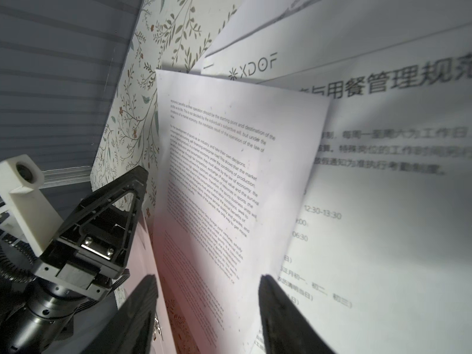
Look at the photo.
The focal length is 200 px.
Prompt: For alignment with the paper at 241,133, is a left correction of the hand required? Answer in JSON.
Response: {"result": false}

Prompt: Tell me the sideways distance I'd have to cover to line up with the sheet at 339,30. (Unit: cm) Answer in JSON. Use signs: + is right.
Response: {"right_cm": 6.9}

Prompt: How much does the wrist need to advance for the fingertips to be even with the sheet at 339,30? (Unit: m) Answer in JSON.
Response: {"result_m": 0.060}

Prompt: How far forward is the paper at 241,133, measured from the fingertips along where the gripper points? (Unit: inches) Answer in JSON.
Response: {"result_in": 3.8}

